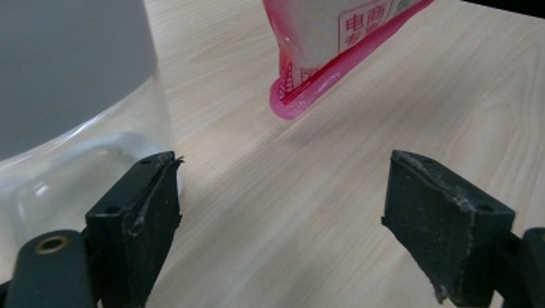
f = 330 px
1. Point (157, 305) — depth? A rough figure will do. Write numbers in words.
Twelve centimetres.
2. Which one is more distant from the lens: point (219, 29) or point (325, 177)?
Point (219, 29).
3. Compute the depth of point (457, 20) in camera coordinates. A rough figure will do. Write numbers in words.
Thirty centimetres.
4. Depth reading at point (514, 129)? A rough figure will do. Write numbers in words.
Twenty centimetres.
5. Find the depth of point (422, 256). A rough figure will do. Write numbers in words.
Eight centimetres.
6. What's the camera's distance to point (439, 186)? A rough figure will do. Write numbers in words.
Eight centimetres.
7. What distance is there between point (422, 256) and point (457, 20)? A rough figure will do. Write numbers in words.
Twenty-nine centimetres.
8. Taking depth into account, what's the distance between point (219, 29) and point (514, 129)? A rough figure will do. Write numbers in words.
Twenty-three centimetres.
